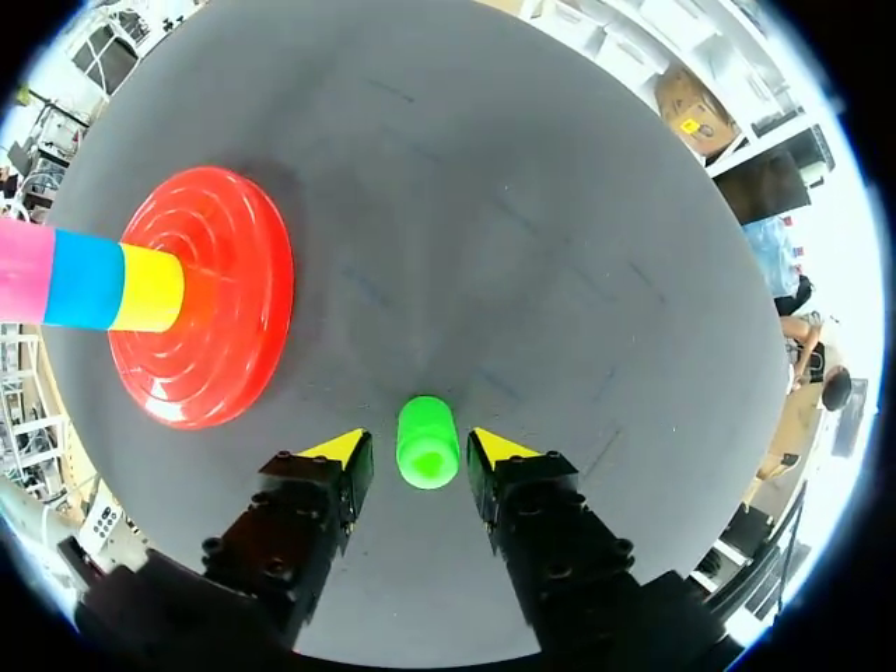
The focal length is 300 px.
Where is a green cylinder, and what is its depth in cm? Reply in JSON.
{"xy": [427, 448], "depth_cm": 10.2}
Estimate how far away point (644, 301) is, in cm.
16.2
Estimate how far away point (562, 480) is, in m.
0.07
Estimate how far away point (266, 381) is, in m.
0.15
